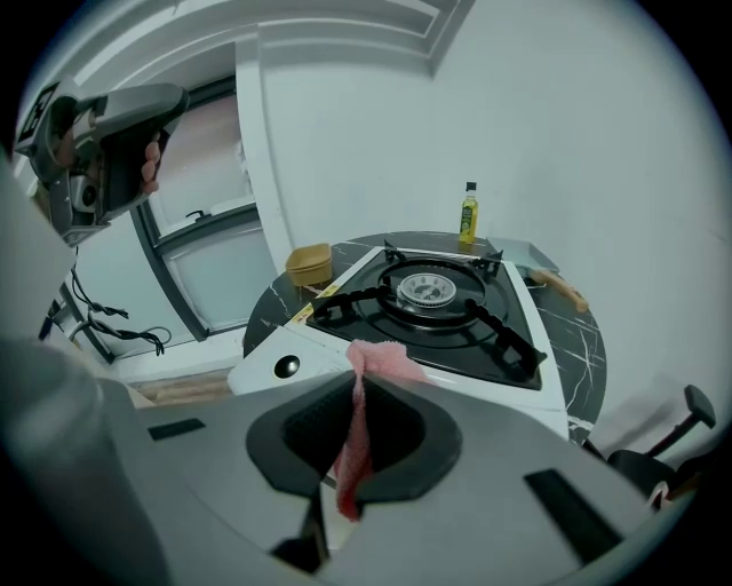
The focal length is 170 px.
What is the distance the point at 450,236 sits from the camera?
64.0 cm

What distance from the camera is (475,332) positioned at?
138 millimetres

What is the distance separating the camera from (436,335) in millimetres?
143

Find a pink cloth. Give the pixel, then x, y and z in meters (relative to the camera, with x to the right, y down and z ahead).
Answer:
(356, 448), at (-0.004, 0.106, 0.090)

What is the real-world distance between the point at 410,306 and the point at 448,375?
9.1 centimetres

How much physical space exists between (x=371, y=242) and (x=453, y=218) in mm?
658

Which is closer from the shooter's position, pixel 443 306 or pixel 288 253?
pixel 443 306

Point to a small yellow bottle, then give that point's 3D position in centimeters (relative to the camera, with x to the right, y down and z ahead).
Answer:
[467,213], at (36.1, -25.8, 51.8)

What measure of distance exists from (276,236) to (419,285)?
794 millimetres

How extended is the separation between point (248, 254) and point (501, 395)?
1332 millimetres

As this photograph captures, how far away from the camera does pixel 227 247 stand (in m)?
0.974

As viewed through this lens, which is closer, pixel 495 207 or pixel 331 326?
pixel 331 326

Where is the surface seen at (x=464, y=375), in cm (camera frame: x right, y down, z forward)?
(7.5, 6.4, 10.8)

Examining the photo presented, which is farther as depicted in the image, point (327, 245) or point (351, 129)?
point (351, 129)

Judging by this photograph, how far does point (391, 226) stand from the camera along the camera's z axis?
99.5 cm

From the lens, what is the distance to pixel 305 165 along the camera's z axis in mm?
707

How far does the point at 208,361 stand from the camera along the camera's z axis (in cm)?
95.4

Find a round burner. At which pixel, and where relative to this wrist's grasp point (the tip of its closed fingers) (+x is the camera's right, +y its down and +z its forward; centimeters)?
(430, 286), offset (9.7, -5.5, 11.3)

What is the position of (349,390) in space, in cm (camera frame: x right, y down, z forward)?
(-0.8, 6.1, 9.4)

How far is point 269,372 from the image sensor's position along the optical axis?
0.125 m
